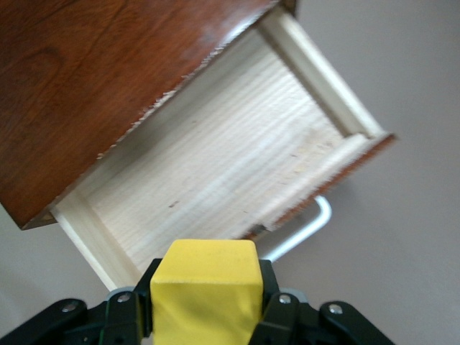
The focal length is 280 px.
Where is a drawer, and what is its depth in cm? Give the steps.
Pixel: (266, 127)
Endpoints: (90, 263), (335, 72)
Size in pixels = √((335 - 90)² + (263 - 72)²) = 311 px
Physical size ≈ 32.3 cm
Distance = focal length · physical size / size in pixels = 280 · 32.3 / 311 = 29.1 cm
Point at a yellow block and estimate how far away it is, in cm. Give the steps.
Pixel: (206, 285)
Endpoints: (151, 292), (262, 292)
Size in pixels = 262 - 151 = 111 px
Physical size ≈ 4.7 cm
Distance = focal length · physical size / size in pixels = 280 · 4.7 / 111 = 11.9 cm
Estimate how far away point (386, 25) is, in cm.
40.9
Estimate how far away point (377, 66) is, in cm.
41.2
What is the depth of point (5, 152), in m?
0.28
